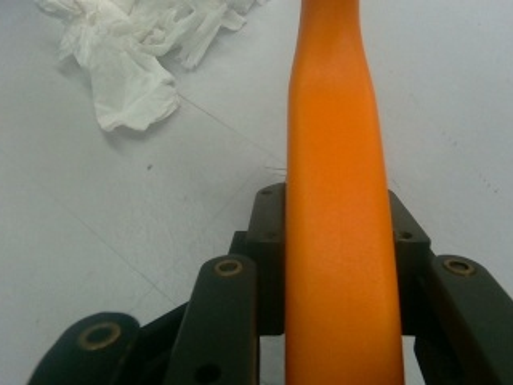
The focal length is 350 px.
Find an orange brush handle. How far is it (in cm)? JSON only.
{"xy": [342, 318], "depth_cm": 6.8}
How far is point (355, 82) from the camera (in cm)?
9.2
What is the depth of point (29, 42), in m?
0.238
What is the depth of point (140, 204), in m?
0.188
